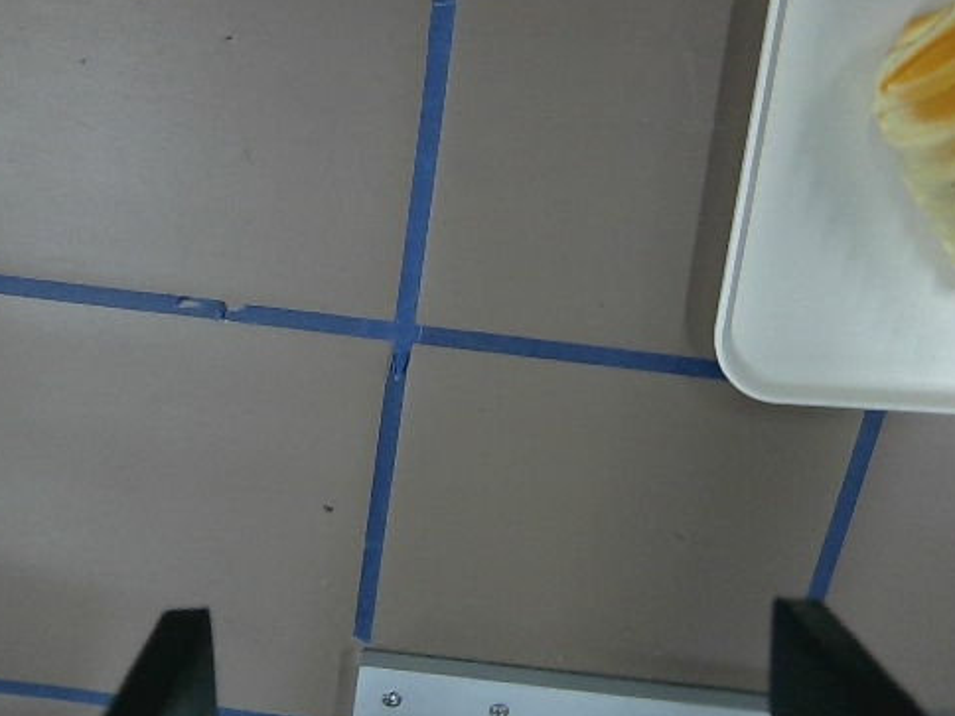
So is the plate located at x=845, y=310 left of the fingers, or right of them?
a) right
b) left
a) right
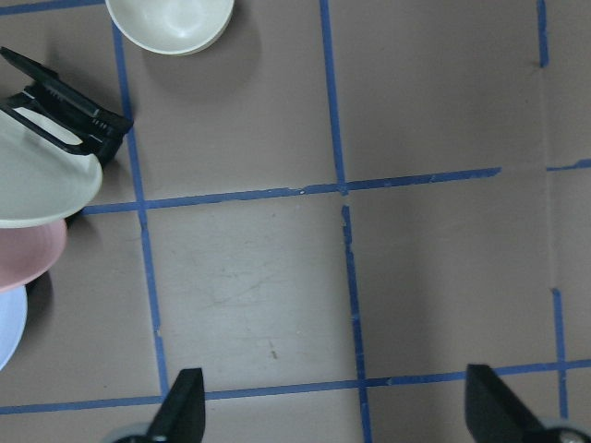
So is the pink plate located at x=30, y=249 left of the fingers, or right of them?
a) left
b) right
a) left
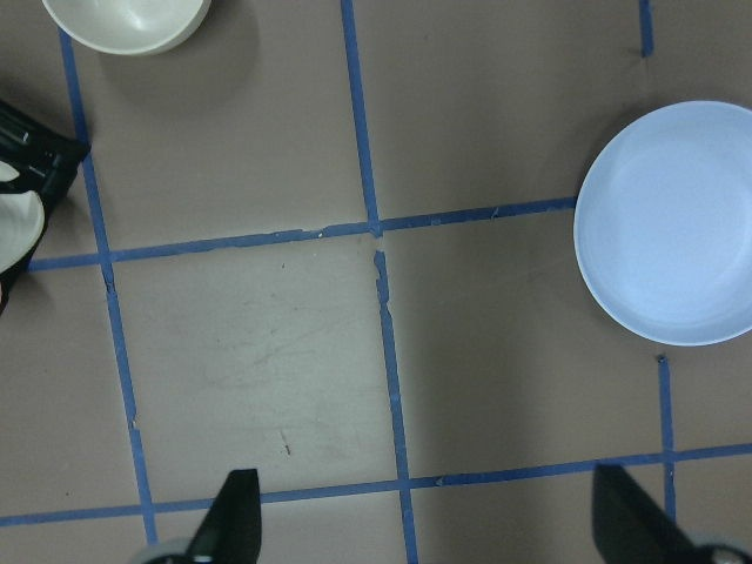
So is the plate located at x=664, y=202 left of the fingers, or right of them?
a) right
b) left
a) right
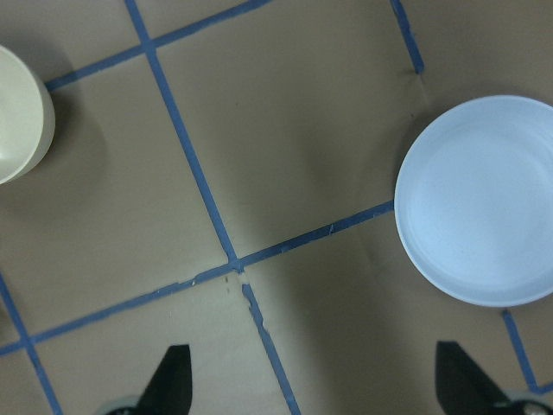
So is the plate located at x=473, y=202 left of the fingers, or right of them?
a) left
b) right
b) right
